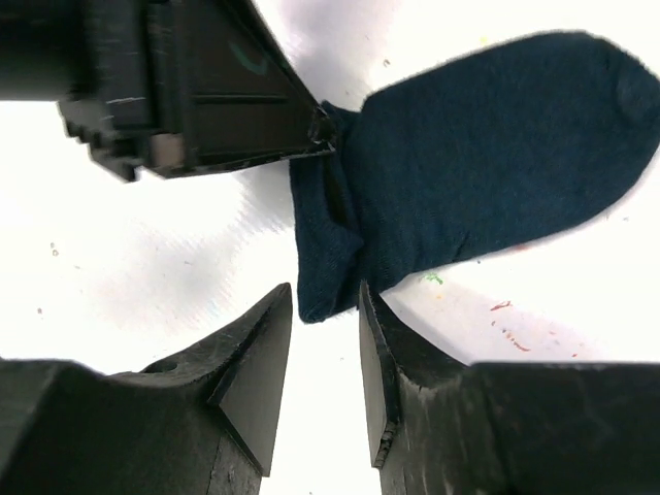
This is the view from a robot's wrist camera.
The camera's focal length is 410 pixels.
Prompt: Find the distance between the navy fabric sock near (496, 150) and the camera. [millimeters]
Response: 173 millimetres.

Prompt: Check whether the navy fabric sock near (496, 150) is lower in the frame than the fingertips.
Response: No.

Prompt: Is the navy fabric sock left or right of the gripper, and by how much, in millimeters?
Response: Right: 72 millimetres.

